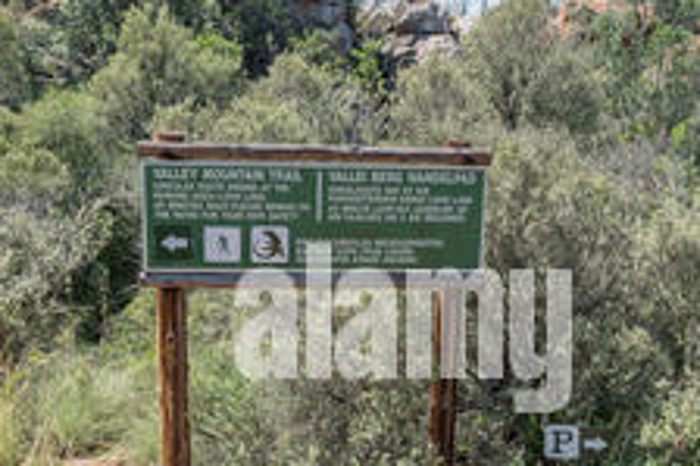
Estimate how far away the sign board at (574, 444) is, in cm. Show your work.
Opposite edges: (542, 443), (608, 444)
Physical span ≈ 33.5 cm
Span in the image = √((608 - 542)² + (444 - 443)²) = 66 px
Focal length ≈ 970 px
Distance from the camera = focal length · physical span / span in the image = 970 · 33.5 / 66 = 492.3 cm
